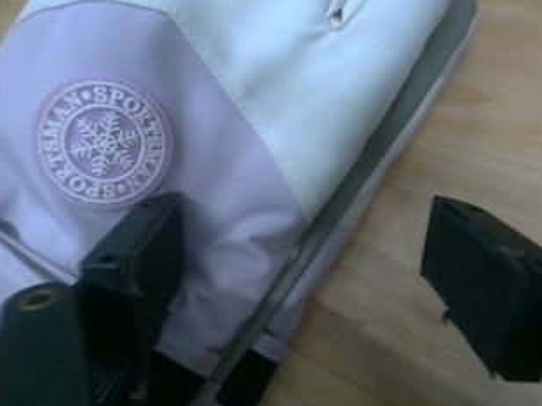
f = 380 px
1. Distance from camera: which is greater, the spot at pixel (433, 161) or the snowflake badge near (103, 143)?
the spot at pixel (433, 161)
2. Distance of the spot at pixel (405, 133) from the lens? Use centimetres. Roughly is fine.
approx. 13 cm
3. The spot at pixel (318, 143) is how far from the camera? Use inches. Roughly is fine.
approx. 4 in
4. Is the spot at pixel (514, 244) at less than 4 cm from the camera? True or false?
false
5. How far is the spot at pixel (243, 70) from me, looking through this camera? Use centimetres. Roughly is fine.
approx. 11 cm
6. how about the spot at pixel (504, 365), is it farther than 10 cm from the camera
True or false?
false
